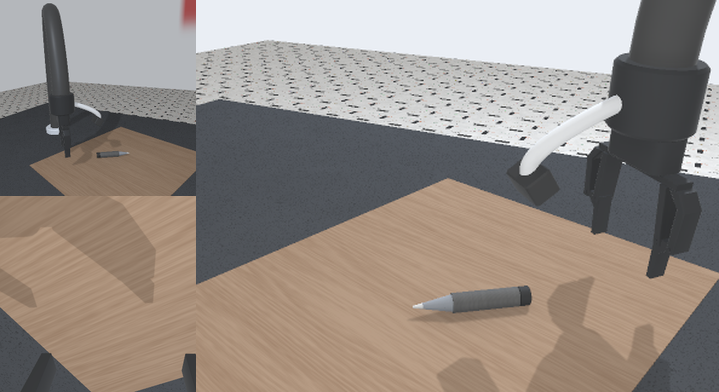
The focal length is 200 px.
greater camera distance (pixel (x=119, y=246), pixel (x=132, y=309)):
Pixel (x=132, y=309).
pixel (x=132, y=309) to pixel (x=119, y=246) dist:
4.8 cm.
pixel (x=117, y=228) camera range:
11.2 cm.
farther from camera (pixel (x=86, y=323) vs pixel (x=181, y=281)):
Pixel (x=86, y=323).
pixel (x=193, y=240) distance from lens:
11.0 cm.
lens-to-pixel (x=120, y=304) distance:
14.0 cm.
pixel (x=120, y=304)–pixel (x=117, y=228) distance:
5.2 cm.
